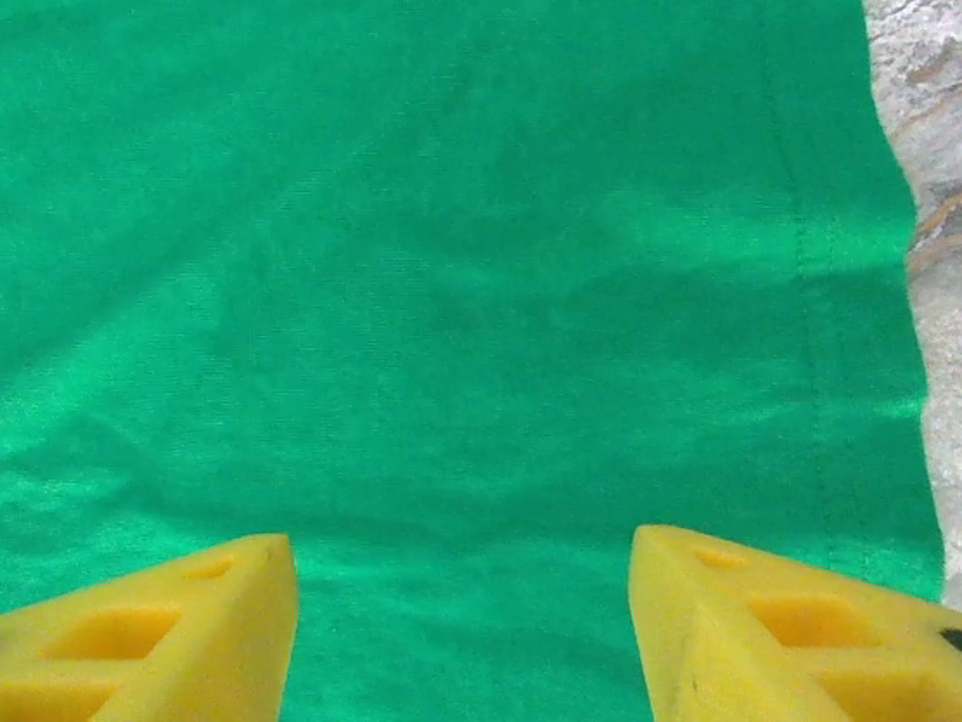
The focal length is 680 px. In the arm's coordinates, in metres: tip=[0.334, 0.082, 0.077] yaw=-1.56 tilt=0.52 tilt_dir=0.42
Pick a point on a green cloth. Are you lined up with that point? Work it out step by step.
Green cloth: at (440, 236)
Going straight down, the gripper lands at: (521, 472)
Offset right in the image ≈ -0.017 m
Offset up in the image ≈ 0.053 m
Image right, in the arm's axes = (cos(yaw), sin(yaw)) = (cos(-1.56), sin(-1.56)) = (0.011, -1.000)
Image up, in the arm's axes = (-sin(yaw), cos(yaw)) = (1.000, 0.011)
Move = offset right × image right + offset up × image up = -0.017 × (0.011, -1.000) + 0.053 × (1.000, 0.011) = (0.053, 0.018) m
New position = tip + move = (0.334, 0.082) + (0.053, 0.018) = (0.387, 0.100) m
Distance to move = √(0.053² + 0.018²) = 0.056 m
Lined up (within 0.02 m)? 0.056 ≥ 0.02, so no
